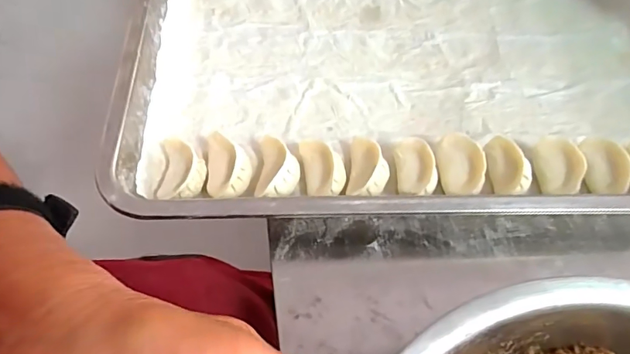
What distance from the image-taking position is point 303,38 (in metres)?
0.42

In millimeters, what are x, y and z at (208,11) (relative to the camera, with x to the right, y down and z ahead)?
(-103, -160, 431)

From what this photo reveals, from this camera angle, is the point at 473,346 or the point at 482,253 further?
the point at 482,253

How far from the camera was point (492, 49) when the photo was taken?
41.4 cm

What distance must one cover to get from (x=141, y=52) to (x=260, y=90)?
0.328 ft

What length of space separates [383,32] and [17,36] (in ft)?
4.90

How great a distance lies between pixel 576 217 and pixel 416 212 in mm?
140

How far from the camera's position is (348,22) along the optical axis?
431 mm

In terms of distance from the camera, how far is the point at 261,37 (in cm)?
42.0

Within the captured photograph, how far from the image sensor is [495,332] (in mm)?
229

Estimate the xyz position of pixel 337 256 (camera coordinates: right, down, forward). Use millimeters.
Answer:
(17, 57, 323)

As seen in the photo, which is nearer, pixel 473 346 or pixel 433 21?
pixel 473 346

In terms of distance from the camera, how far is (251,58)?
409 millimetres

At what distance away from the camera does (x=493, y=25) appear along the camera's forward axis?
0.43 metres

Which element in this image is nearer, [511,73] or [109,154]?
[109,154]

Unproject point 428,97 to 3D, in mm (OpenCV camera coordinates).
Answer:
(99, -70, 389)

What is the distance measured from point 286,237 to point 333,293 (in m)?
0.05

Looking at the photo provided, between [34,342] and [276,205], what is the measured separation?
156mm

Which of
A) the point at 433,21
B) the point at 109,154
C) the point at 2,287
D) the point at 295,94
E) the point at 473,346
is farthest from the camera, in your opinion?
the point at 433,21

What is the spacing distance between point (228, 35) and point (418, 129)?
0.20 metres

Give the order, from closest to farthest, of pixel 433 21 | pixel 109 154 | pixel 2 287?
pixel 2 287 → pixel 109 154 → pixel 433 21

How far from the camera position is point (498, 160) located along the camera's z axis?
34.0cm

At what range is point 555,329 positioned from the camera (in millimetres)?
246
